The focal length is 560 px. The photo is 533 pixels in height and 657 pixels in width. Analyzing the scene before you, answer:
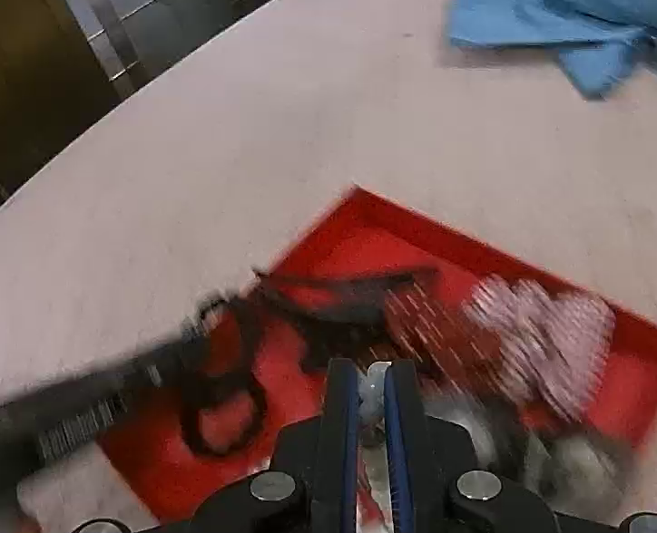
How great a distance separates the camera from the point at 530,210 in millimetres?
361

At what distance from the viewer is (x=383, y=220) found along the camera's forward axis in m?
0.369

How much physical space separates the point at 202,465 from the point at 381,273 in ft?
0.504

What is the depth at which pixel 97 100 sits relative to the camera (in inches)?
36.76

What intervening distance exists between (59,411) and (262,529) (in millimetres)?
126

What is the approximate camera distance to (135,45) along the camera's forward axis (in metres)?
0.932

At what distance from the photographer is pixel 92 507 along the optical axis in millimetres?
300

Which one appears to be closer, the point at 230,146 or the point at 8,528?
the point at 8,528

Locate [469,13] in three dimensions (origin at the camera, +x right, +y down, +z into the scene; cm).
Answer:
(13.2, -24.0, 47.7)

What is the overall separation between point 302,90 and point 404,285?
0.992 ft

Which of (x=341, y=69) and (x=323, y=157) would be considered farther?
(x=341, y=69)

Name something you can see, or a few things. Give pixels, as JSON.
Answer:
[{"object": "pale beaded strand", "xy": [373, 398]}]

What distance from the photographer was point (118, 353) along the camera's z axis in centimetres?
37.4

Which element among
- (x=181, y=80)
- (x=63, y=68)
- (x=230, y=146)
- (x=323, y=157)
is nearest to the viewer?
(x=323, y=157)

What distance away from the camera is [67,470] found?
321 mm

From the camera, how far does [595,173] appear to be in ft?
1.196

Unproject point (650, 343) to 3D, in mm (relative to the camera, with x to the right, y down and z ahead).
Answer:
(170, 43, 259)

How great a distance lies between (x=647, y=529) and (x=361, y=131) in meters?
0.424
